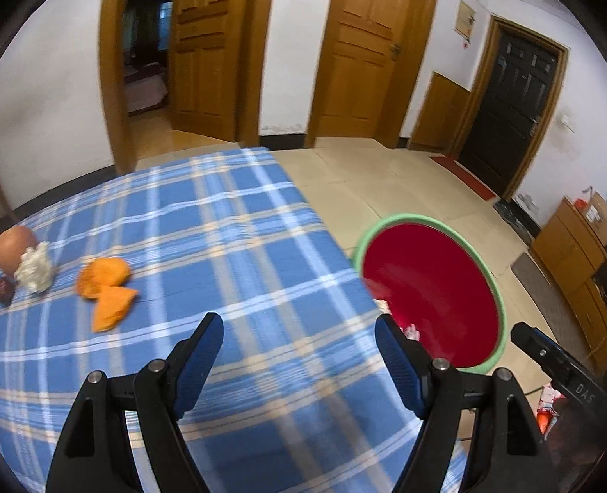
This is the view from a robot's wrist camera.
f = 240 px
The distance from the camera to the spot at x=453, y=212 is one thousand four hundred fifty-one millimetres.
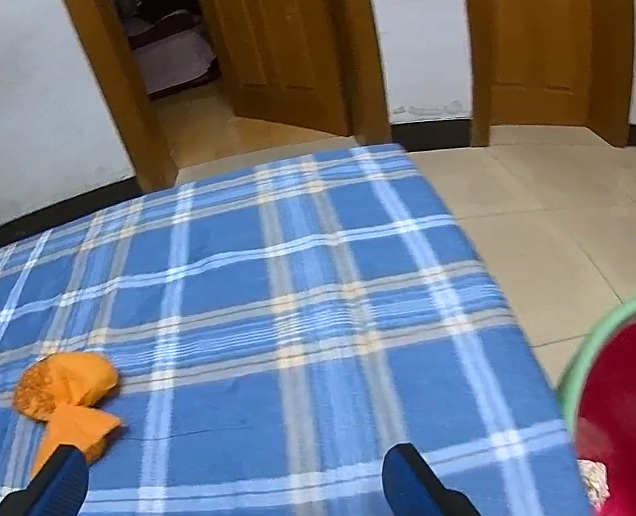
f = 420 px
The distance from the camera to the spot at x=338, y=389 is one hundred seventy-nine millimetres.
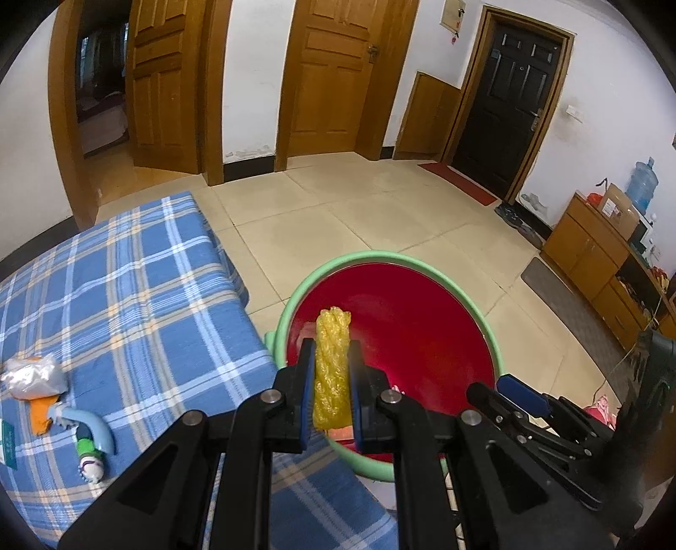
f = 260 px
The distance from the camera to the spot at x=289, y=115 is one thousand three hundred sixty-four millimetres.
